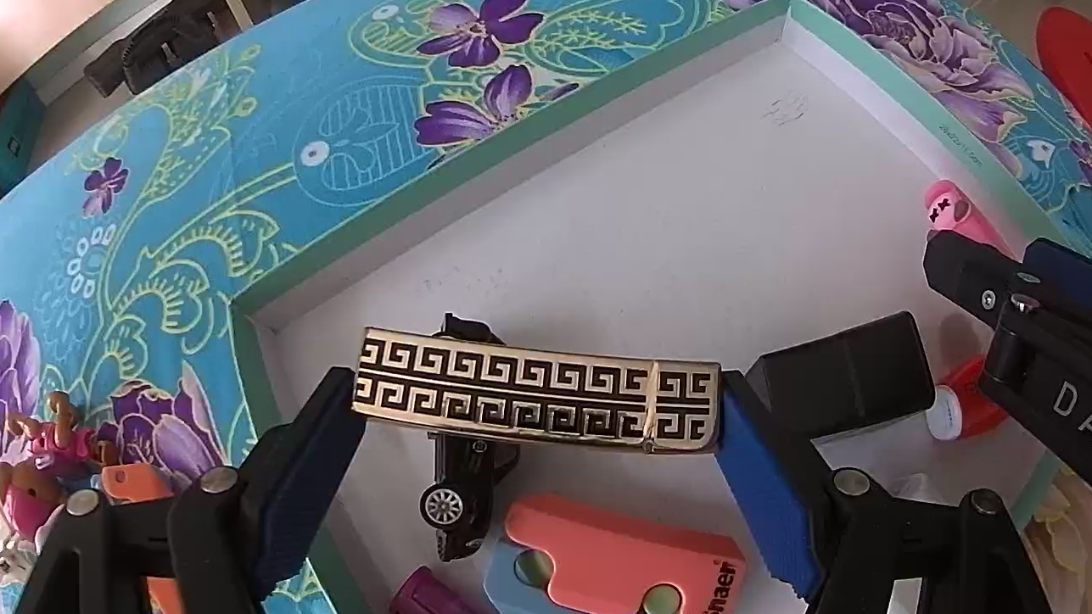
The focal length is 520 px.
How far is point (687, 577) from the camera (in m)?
0.114
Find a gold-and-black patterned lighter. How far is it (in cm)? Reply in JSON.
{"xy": [538, 394], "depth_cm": 10.5}
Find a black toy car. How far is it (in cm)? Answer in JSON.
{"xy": [466, 492], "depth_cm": 12.5}
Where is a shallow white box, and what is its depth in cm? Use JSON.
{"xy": [691, 178], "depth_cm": 20.5}
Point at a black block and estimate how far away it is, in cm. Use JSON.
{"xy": [843, 386], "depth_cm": 11.8}
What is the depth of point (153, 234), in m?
0.220
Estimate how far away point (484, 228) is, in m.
0.203
